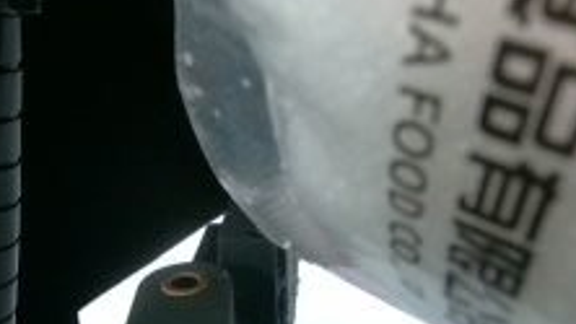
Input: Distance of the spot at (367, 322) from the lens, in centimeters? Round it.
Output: About 29 centimeters
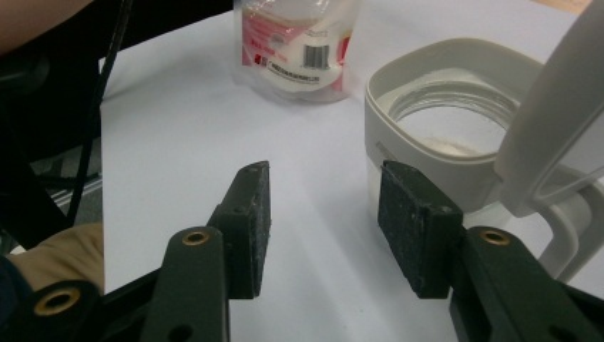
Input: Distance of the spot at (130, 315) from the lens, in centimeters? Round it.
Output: About 6 centimeters
